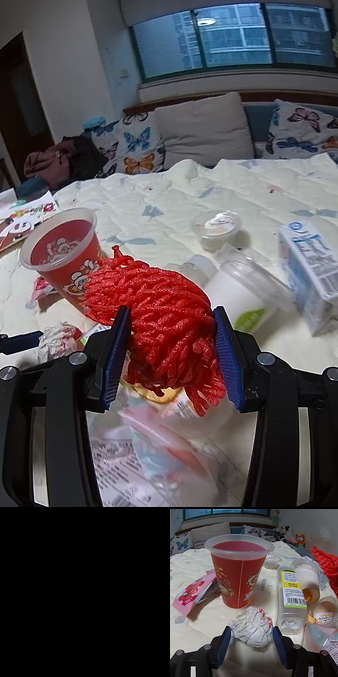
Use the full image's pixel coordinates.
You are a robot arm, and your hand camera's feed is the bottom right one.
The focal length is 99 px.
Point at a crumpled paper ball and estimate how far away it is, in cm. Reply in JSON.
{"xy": [253, 629], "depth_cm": 10.5}
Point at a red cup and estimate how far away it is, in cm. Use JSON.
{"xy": [239, 574], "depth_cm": 11.3}
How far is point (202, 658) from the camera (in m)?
0.060
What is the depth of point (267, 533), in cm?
128.7
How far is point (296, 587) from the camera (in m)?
0.148
